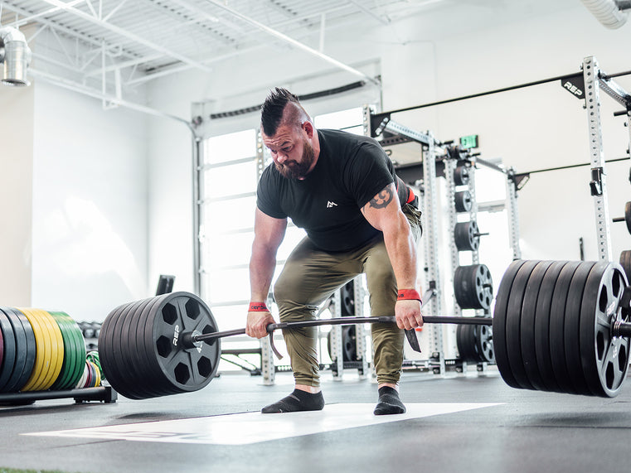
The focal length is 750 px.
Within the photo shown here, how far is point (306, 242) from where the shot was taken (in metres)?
2.70

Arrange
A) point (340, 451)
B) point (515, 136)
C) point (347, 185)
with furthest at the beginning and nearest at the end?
1. point (515, 136)
2. point (347, 185)
3. point (340, 451)

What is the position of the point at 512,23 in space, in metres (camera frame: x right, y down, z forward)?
(2.29, -2.47, 8.61)

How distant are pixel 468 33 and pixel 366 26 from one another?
1431mm

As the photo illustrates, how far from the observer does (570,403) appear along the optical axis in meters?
2.51

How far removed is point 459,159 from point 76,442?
17.0ft

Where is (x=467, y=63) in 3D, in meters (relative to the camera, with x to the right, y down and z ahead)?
(1.80, -2.06, 8.84)

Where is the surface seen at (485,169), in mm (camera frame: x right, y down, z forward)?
(2043, -807, 8930)

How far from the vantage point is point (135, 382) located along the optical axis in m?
2.85

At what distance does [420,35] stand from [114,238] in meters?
5.22

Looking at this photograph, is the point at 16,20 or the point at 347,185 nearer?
the point at 347,185

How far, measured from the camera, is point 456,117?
8.85 metres

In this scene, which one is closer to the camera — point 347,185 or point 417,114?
point 347,185

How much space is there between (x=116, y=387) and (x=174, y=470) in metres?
1.77

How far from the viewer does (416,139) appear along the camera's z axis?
5.99 meters

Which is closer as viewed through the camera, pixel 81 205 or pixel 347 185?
pixel 347 185

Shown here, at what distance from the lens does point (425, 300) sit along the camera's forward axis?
2.86 meters

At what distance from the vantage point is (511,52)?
8.57m

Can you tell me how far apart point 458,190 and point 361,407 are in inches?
168

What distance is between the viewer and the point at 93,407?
3.46 meters

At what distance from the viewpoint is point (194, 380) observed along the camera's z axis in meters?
2.93

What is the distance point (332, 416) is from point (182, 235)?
9106 mm

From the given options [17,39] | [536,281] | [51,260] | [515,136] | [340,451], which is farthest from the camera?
[51,260]
